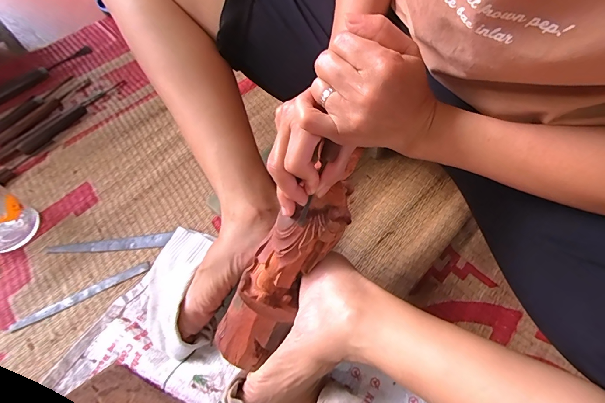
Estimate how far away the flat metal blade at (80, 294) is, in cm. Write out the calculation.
Edge pixels: (8, 330), (149, 264)
Real span ~ 20.4 cm
Span in the image = sqrt((149 - 8)**2 + (330 - 264)**2) = 156 px
Focal length ~ 330 px
Distance = focal length * real span / span in the image = 330 * 20.4 / 156 = 43.2 cm
